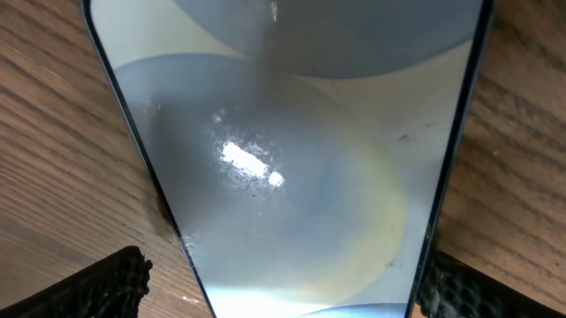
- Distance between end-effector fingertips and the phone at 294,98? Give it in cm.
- It measures 6 cm.
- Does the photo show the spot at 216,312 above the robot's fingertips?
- No.
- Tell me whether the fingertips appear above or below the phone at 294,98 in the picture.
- The fingertips appear below the phone at 294,98 in the picture.
